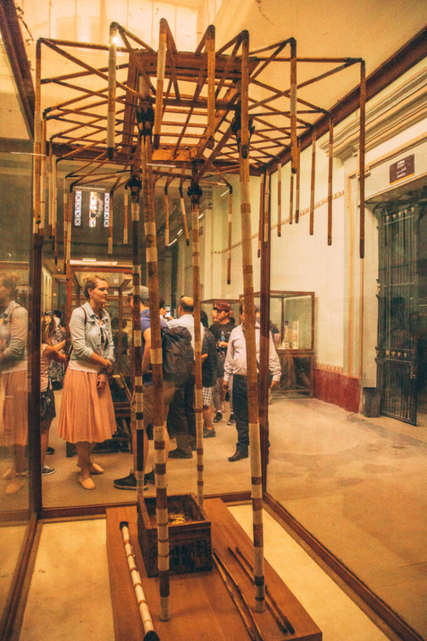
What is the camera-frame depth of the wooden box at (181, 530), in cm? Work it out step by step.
Edge pixels: (174, 495), (174, 574)
True span parallel to the image plane ≈ 27.2 cm
Span in the image = 574 - 495 = 79 px
Focal length ≈ 450 px
Distance from the camera = focal length × true span / span in the image = 450 × 27.2 / 79 = 154.9 cm
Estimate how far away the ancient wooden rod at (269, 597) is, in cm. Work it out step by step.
Edge pixels: (235, 547), (292, 635)
True span parallel to the image plane ≈ 30.3 cm
Span in the image = √((292 - 235)² + (635 - 547)²) = 105 px
Distance from the camera = focal length × true span / span in the image = 450 × 30.3 / 105 = 129.9 cm
